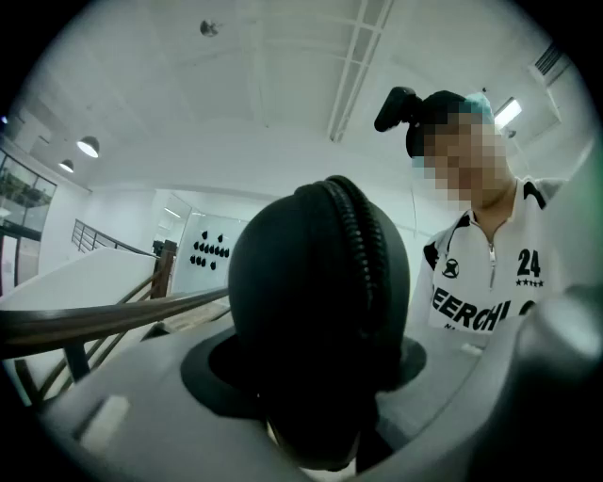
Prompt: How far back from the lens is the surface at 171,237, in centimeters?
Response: 302.4 cm

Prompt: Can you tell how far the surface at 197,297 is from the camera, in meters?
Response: 0.606 m

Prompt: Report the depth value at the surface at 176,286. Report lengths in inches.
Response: 112.9 in

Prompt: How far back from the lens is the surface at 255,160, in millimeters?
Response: 1856 mm

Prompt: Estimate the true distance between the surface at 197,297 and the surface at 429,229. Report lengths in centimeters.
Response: 305.2 cm

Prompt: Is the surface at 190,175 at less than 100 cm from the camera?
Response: no

